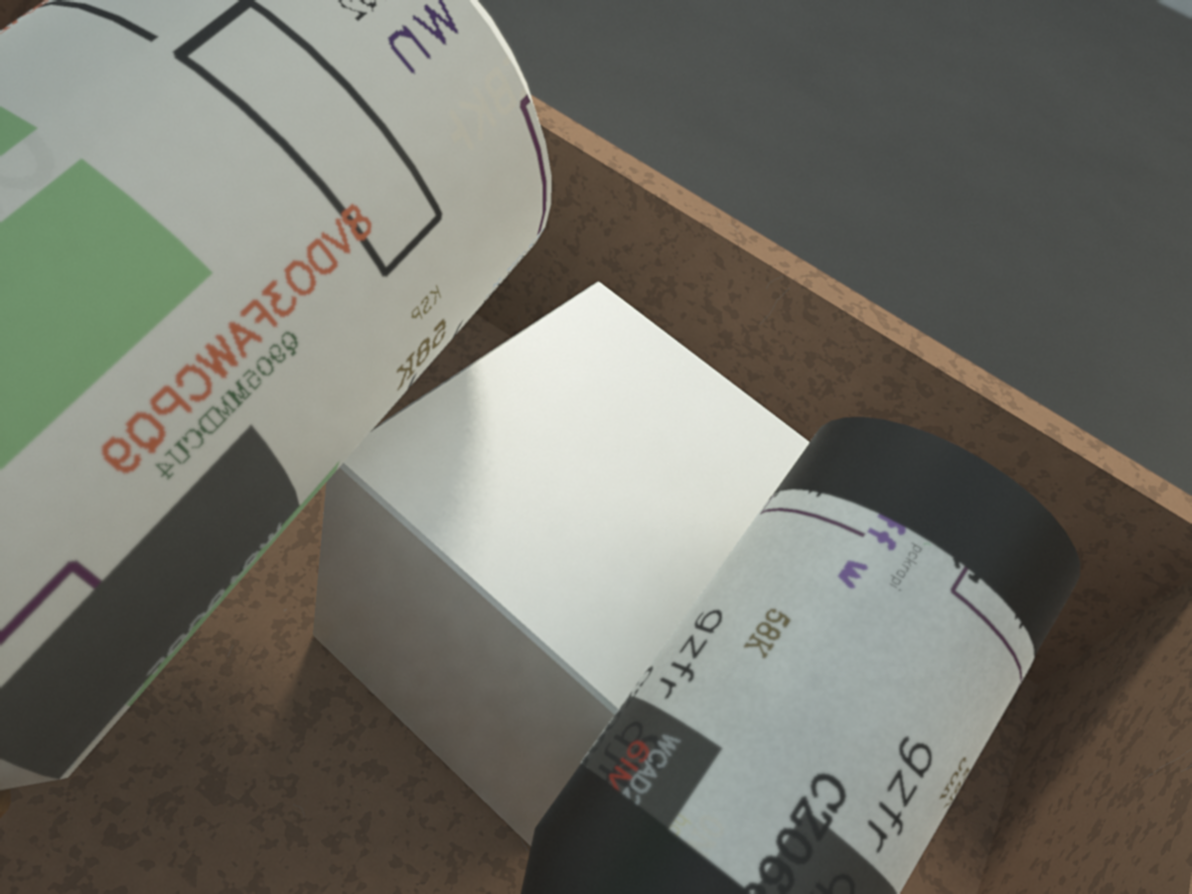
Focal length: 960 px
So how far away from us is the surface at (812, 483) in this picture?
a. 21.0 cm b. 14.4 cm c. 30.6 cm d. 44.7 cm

b. 14.4 cm

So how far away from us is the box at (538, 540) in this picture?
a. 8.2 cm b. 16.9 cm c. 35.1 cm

b. 16.9 cm

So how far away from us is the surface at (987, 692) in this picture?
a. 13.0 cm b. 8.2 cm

a. 13.0 cm

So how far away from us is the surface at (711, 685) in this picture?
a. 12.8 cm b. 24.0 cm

a. 12.8 cm

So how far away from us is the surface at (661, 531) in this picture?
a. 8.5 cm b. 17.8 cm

b. 17.8 cm

